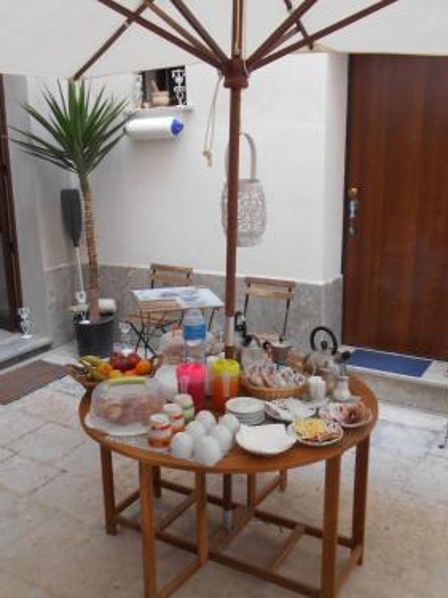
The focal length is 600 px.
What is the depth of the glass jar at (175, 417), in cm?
210.5
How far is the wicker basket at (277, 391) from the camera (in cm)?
230.1
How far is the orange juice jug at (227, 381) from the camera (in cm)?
230.1
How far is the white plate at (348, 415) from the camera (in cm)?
220.1
